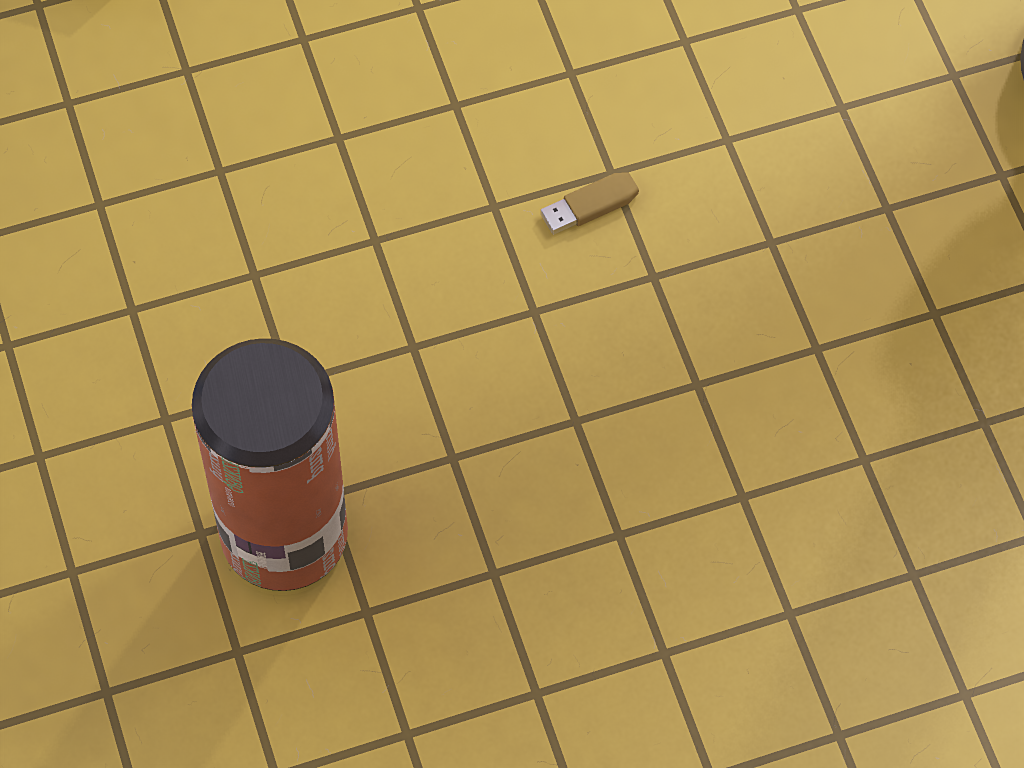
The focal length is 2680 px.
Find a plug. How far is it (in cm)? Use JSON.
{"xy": [590, 202], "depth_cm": 117.8}
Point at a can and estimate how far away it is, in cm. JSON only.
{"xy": [272, 462], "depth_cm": 98.8}
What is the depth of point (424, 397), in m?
1.145
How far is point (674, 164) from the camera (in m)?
1.197
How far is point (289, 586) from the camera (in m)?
1.097
